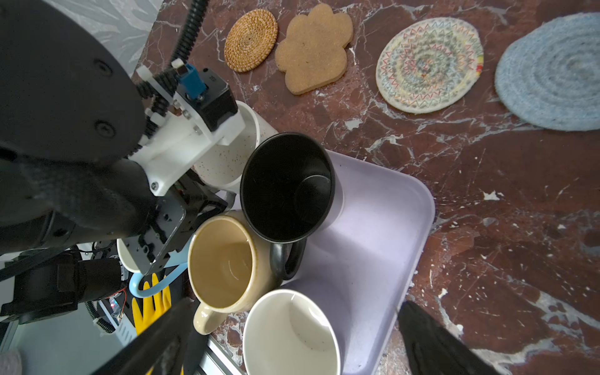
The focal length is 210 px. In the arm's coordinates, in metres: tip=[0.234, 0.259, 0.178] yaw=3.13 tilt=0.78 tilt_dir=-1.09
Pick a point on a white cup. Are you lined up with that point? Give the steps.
White cup: pixel (290, 341)
Spot straight below the gripper: (351, 264)
Gap right in the image ≈ -0.066 m
Gap up in the image ≈ -0.078 m
Image right, in the arm's axes = (cos(yaw), sin(yaw)) = (cos(3.13), sin(3.13)) = (-1.000, 0.012)
Image up, in the arm's axes = (-sin(yaw), cos(yaw)) = (-0.012, -1.000)
Move = gap right × image right + gap up × image up = -0.066 × (-1.000, 0.012) + (-0.078) × (-0.012, -1.000) = (0.067, 0.077) m
Target = tip + move = (0.234, 0.259) + (0.067, 0.077) = (0.301, 0.336) m
Length of the move = √(0.067² + 0.077²) = 0.102 m
Lined up (within 0.02 m)? 0.102 ≥ 0.02, so no
